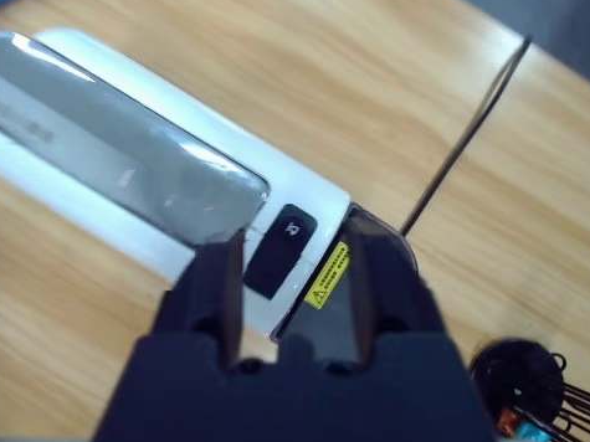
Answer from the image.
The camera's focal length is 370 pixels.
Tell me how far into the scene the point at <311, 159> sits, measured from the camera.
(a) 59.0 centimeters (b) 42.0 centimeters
b
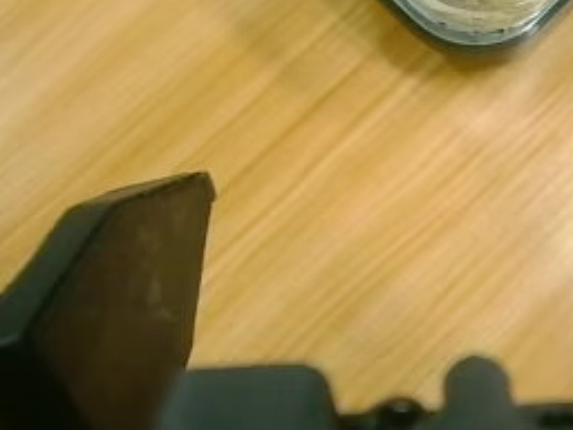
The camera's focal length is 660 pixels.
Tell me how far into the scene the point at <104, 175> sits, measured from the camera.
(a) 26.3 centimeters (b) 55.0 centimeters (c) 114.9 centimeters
a
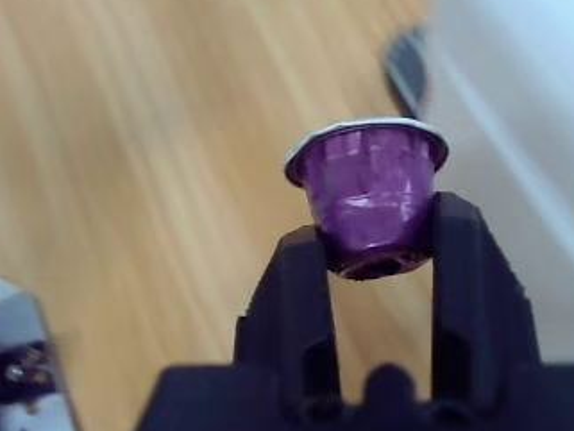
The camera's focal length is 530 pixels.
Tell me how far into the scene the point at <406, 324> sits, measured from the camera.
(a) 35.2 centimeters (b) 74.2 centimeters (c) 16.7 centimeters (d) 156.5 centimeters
a
